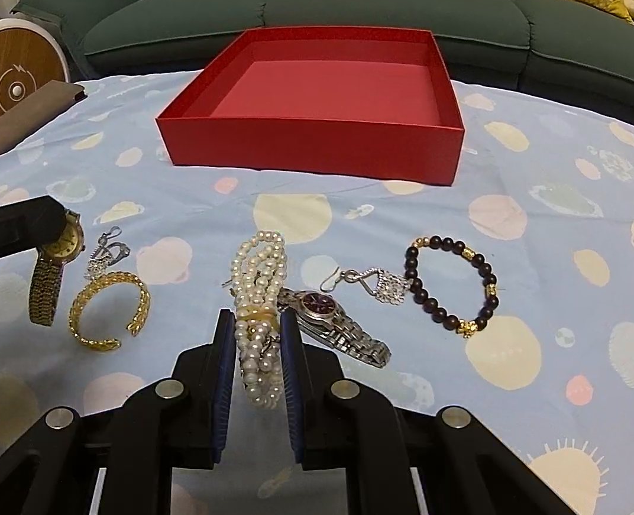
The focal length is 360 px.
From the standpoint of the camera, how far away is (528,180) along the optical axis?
26.1 cm

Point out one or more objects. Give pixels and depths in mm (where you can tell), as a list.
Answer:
- worktop (552, 373): 166 mm
- pearl bracelet (259, 291)
- gold watch (58, 255): 116 mm
- red box (310, 149): 261 mm

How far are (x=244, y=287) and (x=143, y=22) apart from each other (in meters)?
1.153

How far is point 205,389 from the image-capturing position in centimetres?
7.9

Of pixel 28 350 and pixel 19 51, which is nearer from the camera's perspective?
pixel 28 350

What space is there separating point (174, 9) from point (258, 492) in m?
1.182

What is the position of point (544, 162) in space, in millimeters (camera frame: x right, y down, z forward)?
(211, -78, 276)

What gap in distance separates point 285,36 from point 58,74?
1.062m

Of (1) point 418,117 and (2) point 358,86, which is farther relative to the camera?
(2) point 358,86

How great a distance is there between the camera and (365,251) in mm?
229

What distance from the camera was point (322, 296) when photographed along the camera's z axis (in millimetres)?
205

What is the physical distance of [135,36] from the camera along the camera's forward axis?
0.878 meters

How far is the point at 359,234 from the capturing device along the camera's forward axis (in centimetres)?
23.7

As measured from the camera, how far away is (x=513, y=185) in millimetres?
259

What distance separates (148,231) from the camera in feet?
0.817

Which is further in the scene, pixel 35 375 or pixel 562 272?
pixel 562 272

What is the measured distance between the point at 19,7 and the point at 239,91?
1343 mm

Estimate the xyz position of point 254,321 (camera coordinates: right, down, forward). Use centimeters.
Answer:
(-2.2, 2.3, 12.7)
